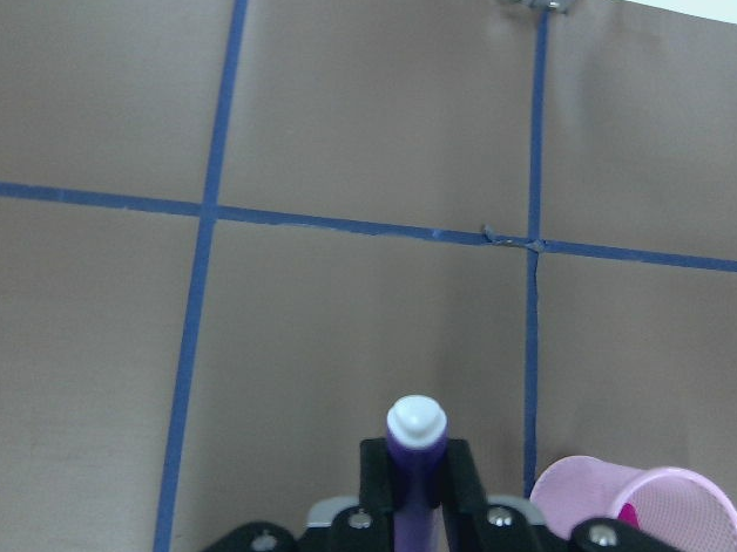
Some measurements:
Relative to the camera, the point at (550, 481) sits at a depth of 385mm.
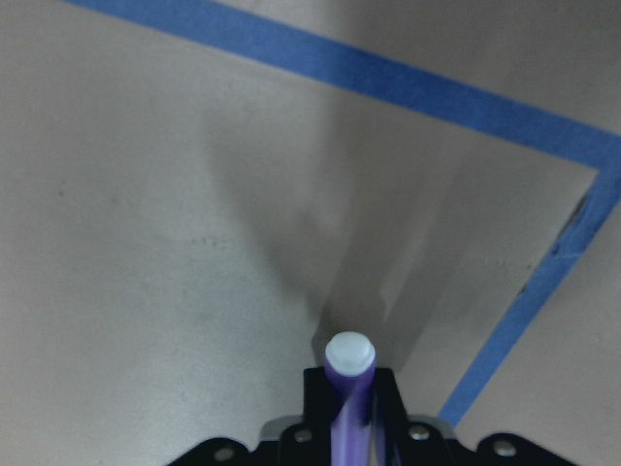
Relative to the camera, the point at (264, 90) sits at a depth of 115mm.
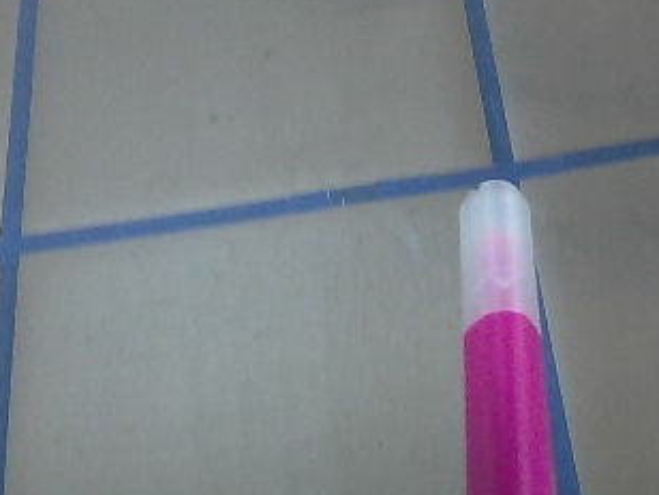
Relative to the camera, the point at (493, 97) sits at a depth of 492mm.
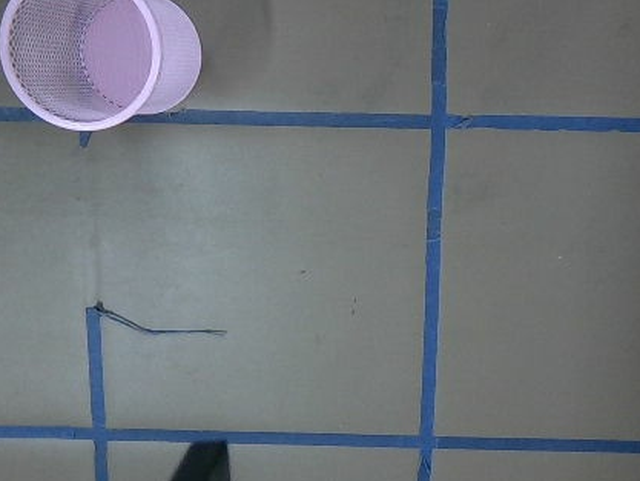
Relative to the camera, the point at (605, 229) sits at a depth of 491mm.
